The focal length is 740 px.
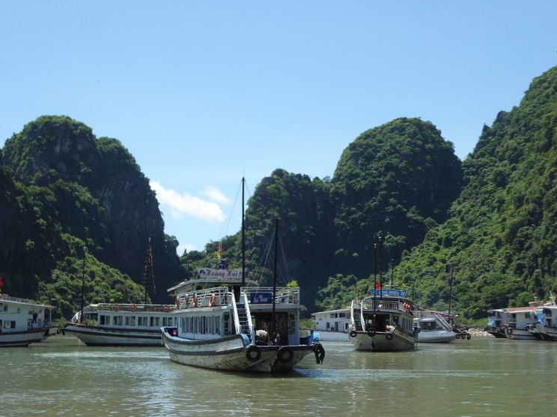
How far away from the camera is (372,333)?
53975 mm

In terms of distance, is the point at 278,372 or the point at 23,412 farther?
the point at 278,372

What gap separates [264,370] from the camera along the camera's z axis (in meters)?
33.6

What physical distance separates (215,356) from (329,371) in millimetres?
5887

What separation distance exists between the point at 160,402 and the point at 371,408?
7.30 m

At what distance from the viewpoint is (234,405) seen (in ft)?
81.2

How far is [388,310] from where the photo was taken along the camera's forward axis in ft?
192

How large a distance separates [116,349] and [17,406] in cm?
3762

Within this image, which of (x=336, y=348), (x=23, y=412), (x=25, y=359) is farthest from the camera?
(x=336, y=348)

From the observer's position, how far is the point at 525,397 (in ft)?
89.5

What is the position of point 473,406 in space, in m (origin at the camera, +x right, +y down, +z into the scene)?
(6.53, 6.66, 24.70)

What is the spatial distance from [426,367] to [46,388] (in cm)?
2110

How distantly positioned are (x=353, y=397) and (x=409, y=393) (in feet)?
9.09

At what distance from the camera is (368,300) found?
6344 cm

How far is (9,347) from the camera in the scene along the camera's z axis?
60.0 metres

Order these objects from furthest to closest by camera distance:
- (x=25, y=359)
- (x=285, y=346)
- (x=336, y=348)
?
(x=336, y=348) > (x=25, y=359) > (x=285, y=346)

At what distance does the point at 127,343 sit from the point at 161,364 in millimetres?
22869

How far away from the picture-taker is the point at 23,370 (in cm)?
3808

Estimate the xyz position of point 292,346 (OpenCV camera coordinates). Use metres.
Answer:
(0.62, 6.18, 32.90)

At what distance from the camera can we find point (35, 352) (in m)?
55.4

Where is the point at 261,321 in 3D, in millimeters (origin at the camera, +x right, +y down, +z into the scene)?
(-849, 5686, 37132)

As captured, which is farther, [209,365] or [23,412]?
[209,365]

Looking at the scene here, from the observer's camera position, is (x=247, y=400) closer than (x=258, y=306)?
Yes
